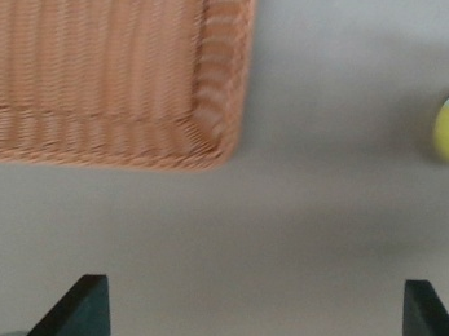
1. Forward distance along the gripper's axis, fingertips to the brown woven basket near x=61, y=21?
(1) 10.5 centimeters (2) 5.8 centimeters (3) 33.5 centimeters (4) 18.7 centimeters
3
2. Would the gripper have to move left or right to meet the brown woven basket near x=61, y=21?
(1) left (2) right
1
